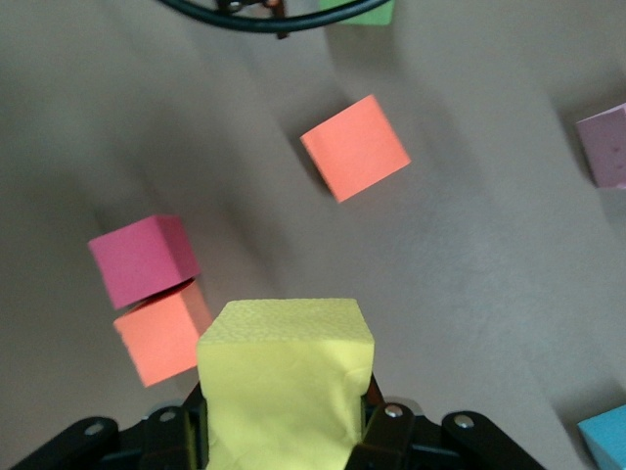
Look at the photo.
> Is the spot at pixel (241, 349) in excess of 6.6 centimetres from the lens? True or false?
True
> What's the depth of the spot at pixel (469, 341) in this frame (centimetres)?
35.5 centimetres
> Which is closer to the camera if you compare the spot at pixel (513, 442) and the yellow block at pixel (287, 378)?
The spot at pixel (513, 442)
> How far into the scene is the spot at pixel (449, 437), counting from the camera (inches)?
4.1 inches
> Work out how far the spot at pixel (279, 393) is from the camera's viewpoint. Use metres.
0.121 metres
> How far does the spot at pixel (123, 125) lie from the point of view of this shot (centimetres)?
36.1 centimetres
